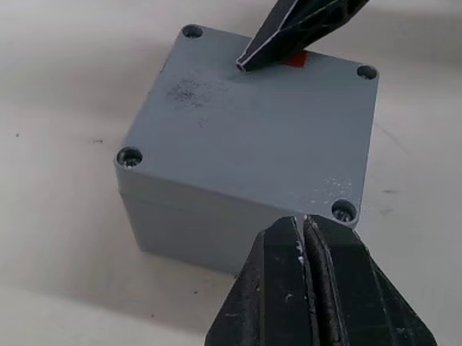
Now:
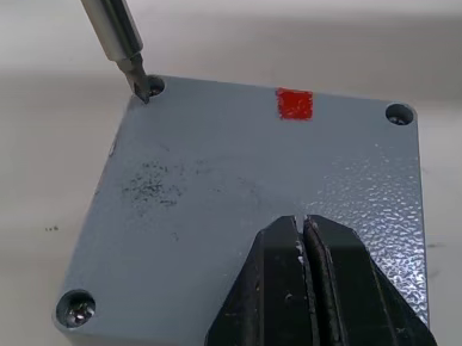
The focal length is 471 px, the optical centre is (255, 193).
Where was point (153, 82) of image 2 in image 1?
[193, 31]
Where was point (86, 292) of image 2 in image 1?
[137, 150]
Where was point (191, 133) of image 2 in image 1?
[218, 65]
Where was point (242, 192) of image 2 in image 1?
[249, 105]
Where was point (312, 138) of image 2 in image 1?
[302, 80]
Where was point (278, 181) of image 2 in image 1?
[274, 102]
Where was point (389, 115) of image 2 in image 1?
[360, 73]
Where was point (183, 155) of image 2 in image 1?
[211, 78]
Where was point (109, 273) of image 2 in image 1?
[154, 140]
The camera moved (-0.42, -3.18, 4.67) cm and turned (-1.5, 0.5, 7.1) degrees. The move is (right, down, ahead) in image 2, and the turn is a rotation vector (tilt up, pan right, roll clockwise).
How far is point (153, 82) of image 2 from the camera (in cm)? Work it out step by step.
Match in image 1: (193, 31)
Lens distortion: small
Without the rotation = (193, 31) rotated by (1.5, -0.5, -7.1) degrees = (168, 26)
Parallax in y = 26 - 82 = -56 px
Pixels from centre = 26 - 193 = -167 px
Depth = (focal length × move down - pixels from centre × move ahead) / parallax = (471 × (-3.18) - (-167) × 4.67) / (-56) = (-1497.78 - (-779.89)) / (-56) = -717.89 / (-56) = 12.8 cm
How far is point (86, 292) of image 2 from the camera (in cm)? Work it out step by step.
Match in image 1: (137, 150)
Lens distortion: small
Without the rotation = (137, 150) rotated by (1.5, -0.5, -7.1) degrees = (127, 153)
Parallax in y = 153 - 292 = -139 px
Pixels from centre = 153 - 193 = -40 px
Depth = (focal length × move down - pixels from centre × move ahead) / parallax = (471 × (-3.18) - (-40) × 4.67) / (-139) = (-1497.78 - (-186.8)) / (-139) = -1310.98 / (-139) = 9.4 cm
